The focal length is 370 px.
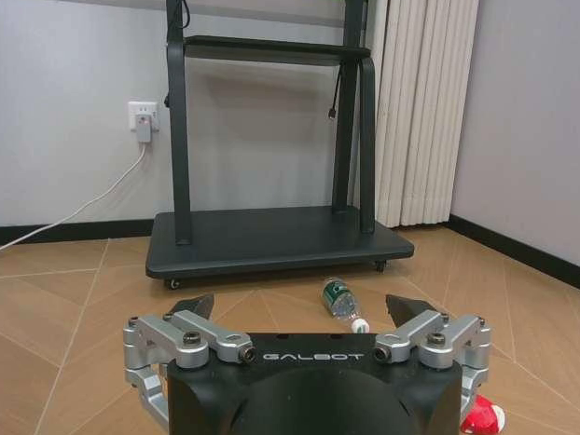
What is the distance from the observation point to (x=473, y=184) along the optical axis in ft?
4.279

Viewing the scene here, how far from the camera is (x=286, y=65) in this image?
1.195 m

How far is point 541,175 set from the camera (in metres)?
1.070

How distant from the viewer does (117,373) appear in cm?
60.3

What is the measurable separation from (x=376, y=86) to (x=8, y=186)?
1.161m

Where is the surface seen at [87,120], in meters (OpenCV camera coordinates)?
(-0.600, -0.287, 1.061)

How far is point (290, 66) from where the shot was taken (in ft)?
3.937

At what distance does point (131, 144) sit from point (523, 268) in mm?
1249

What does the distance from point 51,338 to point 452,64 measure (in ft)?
4.430

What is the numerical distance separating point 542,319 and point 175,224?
0.895m

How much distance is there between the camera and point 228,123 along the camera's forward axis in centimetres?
119.2

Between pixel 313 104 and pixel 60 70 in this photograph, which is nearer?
pixel 60 70

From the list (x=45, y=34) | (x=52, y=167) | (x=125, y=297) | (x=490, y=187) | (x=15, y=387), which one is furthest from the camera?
(x=490, y=187)

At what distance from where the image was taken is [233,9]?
1097 millimetres

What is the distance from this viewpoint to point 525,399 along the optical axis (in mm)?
603

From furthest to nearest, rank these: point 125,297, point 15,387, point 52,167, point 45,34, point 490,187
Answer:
1. point 490,187
2. point 52,167
3. point 45,34
4. point 125,297
5. point 15,387

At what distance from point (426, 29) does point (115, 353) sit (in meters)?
1.234

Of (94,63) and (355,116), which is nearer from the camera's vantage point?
(94,63)

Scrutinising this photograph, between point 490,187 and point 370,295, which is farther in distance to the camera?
point 490,187

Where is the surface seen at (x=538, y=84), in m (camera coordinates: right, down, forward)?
(0.717, -0.385, 1.058)

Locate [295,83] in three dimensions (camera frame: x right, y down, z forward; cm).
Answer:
(1.7, -45.0, 122.1)

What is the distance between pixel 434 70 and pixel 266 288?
0.895 meters

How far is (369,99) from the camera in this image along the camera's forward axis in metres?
1.019
